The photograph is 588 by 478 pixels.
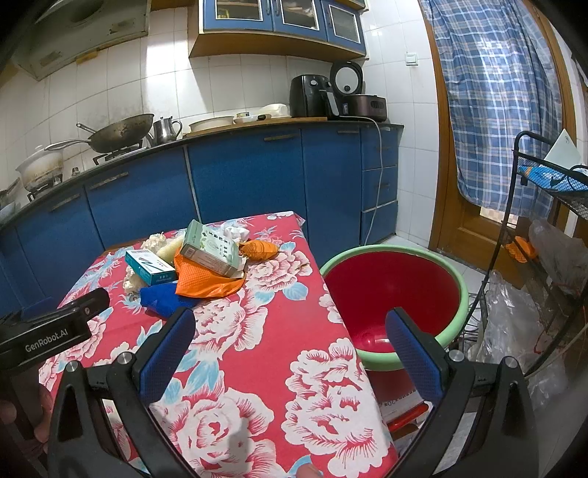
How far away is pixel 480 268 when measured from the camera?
3.336 ft

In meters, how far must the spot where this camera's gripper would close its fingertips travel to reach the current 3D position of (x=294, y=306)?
0.148

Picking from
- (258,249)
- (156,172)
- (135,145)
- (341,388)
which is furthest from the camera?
(135,145)

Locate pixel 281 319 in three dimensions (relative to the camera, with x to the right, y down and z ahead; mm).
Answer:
(-13, 88, 255)

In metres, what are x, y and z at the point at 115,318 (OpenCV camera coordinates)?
(-0.280, 0.118, 0.263)

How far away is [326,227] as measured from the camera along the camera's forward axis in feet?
3.703

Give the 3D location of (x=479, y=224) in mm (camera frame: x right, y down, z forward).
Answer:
(1076, -110, 969)

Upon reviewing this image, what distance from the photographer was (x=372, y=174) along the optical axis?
3.895ft

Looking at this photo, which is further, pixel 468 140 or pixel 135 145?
pixel 468 140

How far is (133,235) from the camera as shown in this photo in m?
0.641

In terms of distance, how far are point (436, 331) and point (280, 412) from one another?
0.338m

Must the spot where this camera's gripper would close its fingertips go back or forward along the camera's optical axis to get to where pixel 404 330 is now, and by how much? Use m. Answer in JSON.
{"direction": "back", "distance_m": 0.041}

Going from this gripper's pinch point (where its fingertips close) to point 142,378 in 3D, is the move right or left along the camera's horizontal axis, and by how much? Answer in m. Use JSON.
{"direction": "left", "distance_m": 0.053}

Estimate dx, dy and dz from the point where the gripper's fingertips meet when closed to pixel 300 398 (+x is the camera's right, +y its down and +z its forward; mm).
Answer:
(6, 98, 35)

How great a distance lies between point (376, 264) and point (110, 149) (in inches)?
39.95

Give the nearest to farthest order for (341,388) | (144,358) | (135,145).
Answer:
1. (144,358)
2. (341,388)
3. (135,145)

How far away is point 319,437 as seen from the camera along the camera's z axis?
0.424ft

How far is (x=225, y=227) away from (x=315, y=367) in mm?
414

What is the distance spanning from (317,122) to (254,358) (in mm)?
945

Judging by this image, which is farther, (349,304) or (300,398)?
(349,304)

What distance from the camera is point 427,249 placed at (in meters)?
1.333

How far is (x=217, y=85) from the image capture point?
1004 mm

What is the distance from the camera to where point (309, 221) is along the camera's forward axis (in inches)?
41.46

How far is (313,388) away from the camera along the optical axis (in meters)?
0.171

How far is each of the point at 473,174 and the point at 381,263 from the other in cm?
101.8

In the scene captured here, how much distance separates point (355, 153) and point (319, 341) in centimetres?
106.0

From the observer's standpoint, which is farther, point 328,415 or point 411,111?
point 411,111
